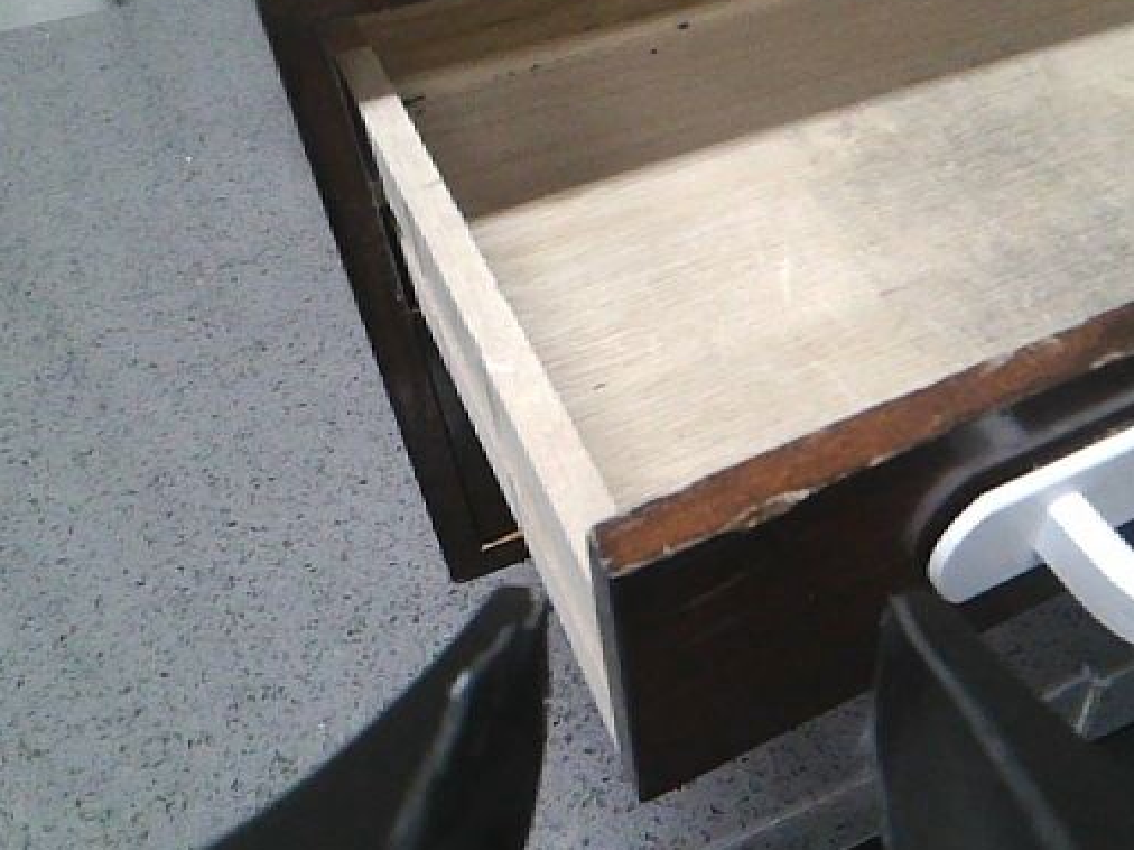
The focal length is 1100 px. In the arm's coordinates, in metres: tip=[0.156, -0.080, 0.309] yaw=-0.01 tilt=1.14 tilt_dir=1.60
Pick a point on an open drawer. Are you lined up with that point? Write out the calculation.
Open drawer: at (890, 243)
Going straight down, the gripper lands: below the image
Gap right in the image ≈ 0.045 m
Gap up in the image ≈ 0.183 m
Image right, in the arm's axes = (cos(yaw), sin(yaw)) = (cos(-0.01), sin(-0.01)) = (1.000, -0.010)
Image up, in the arm's axes = (-sin(yaw), cos(yaw)) = (0.010, 1.000)
Move = gap right × image right + gap up × image up = 0.045 × (1.000, -0.010) + 0.183 × (0.010, 1.000) = (0.047, 0.183) m
Target = tip + move = (0.156, -0.080) + (0.047, 0.183) = (0.203, 0.103) m
Distance to move = √(0.047² + 0.183²) = 0.189 m
Lined up (within 0.02 m)? 0.189 ≥ 0.02, so no
